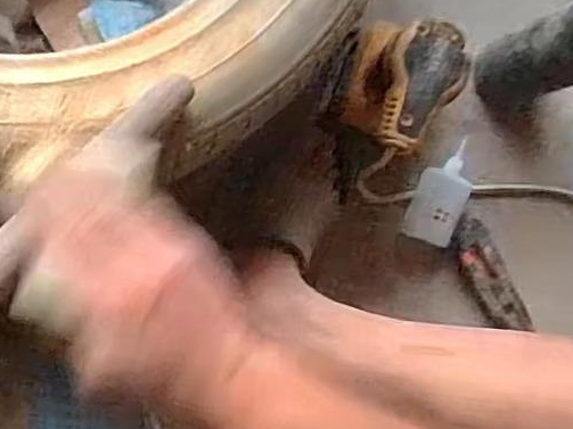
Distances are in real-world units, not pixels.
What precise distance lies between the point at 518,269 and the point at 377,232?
0.584 feet

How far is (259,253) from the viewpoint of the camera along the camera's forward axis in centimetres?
60.7

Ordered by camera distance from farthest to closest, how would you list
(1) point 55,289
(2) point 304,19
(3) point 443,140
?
(3) point 443,140 > (2) point 304,19 > (1) point 55,289

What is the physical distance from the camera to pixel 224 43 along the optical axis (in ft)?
1.572

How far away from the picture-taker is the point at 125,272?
0.356 m

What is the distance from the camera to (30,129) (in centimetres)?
43.3

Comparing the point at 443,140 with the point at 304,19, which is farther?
the point at 443,140

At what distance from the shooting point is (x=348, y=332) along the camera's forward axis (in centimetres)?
55.7

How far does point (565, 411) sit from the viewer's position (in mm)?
513

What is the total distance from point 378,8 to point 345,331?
1.156 ft

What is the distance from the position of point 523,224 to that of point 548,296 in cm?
7.9

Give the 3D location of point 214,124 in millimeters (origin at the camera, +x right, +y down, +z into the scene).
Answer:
(-52, -62, 483)

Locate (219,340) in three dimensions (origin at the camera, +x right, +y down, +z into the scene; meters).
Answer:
(-0.037, 0.067, 0.362)

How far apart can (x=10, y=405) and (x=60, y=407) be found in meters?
0.049

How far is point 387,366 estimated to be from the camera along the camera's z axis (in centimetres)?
53.8

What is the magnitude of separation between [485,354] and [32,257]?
34.0cm

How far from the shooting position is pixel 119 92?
1.501ft

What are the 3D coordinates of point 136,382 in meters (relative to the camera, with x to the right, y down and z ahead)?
(-0.080, 0.089, 0.353)

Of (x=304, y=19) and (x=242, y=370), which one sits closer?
(x=242, y=370)

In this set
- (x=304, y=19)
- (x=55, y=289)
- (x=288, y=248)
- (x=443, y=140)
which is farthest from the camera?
(x=443, y=140)

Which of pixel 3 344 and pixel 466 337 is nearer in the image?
pixel 466 337

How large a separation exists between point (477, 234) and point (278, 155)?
219 millimetres

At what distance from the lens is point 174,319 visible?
0.357 m
